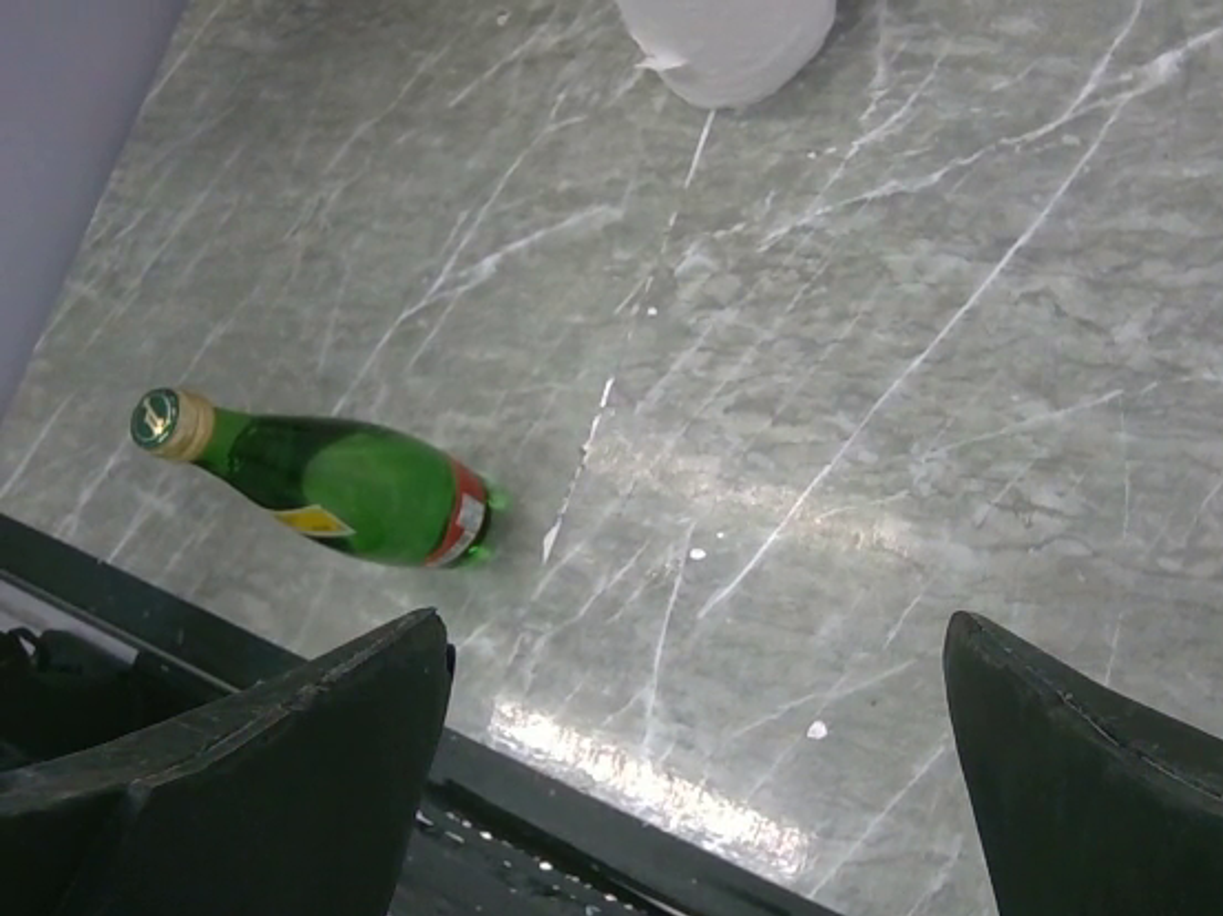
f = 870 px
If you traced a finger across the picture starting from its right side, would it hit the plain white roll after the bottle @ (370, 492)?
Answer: No.
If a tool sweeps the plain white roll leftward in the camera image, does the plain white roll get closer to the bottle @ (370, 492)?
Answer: Yes.
